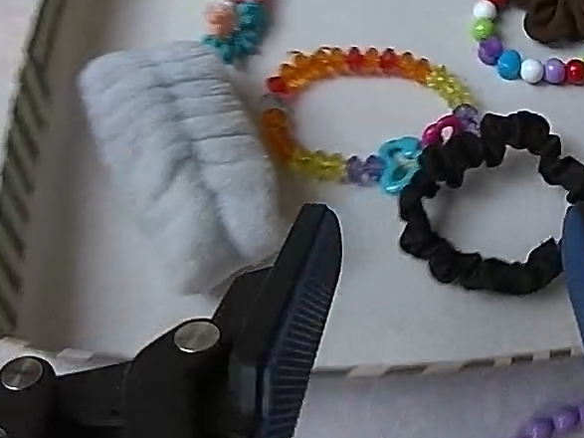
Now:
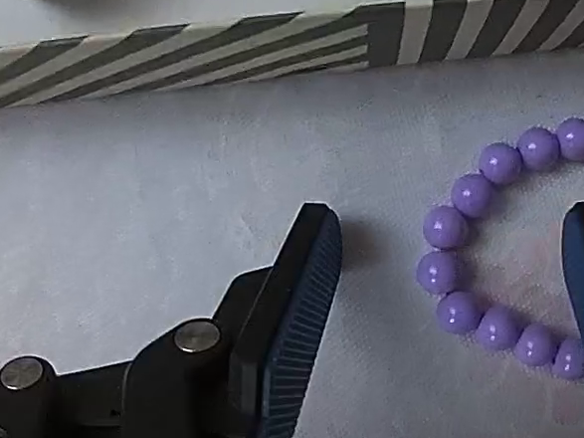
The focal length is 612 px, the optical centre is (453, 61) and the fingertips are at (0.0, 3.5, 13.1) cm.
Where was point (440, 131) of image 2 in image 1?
[498, 408]
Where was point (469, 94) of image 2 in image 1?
[520, 381]
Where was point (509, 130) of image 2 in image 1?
[547, 405]
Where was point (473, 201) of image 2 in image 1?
out of view
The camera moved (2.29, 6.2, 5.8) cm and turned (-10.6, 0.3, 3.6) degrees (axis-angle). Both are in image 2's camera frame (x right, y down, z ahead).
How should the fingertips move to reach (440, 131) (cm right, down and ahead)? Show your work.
In image 1: (498, 408)
Lens distortion: too large to triangulate
Depth ≈ 13.8 cm
Right of the camera = (x - centre x) × depth / focal length = (440 - 453) × 13.8 / 612 = -0.3 cm
Down from the camera = (y - centre y) × depth / focal length = (131 - 61) × 13.8 / 612 = 1.6 cm
From the fingertips = (right, down, depth) - fingertips = (-0.3, 1.6, 13.8) - (0.0, 3.5, 13.1) = (-0.3, -1.9, 0.7) cm
Would the fingertips close on that exact spot? maybe
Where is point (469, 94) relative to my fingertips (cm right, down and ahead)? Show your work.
In image 1: (520, 381)
Lens distortion: too large to triangulate
Depth ≈ 14.2 cm
Right of the camera = (x - centre x) × depth / focal length = (469 - 453) × 14.2 / 612 = 0.4 cm
Down from the camera = (y - centre y) × depth / focal length = (94 - 61) × 14.2 / 612 = 0.8 cm
From the fingertips = (right, down, depth) - fingertips = (0.4, 0.8, 14.2) - (0.0, 3.5, 13.1) = (0.4, -2.7, 1.1) cm
Would the fingertips close on that exact spot? no
